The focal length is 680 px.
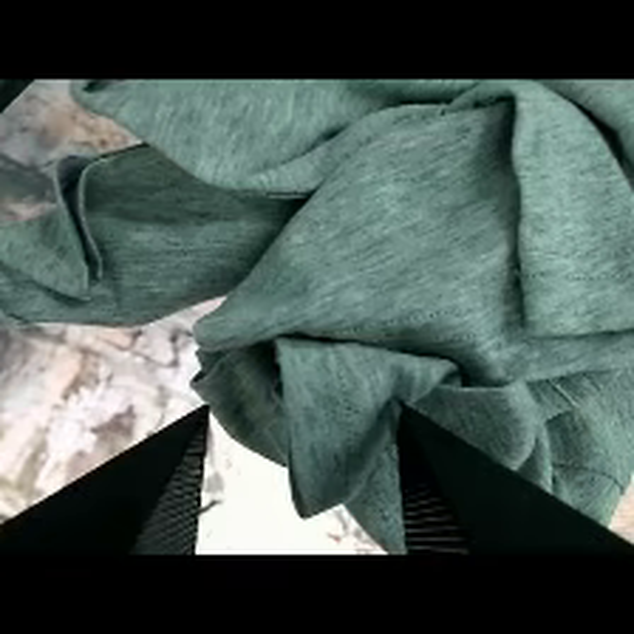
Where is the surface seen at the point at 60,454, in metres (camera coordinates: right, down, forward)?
(-0.072, 0.039, 0.208)

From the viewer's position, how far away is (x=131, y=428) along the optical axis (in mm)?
212

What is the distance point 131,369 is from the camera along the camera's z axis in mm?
222

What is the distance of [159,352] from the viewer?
22.6cm

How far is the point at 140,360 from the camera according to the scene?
0.735ft

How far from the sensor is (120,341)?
0.227 metres

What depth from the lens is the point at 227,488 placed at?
0.204 m

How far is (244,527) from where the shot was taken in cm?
19.9

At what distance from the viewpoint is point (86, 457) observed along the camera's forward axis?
0.680 ft

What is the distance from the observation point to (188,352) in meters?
0.226

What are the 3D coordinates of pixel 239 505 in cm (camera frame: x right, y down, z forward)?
(-1.7, 5.3, 20.2)
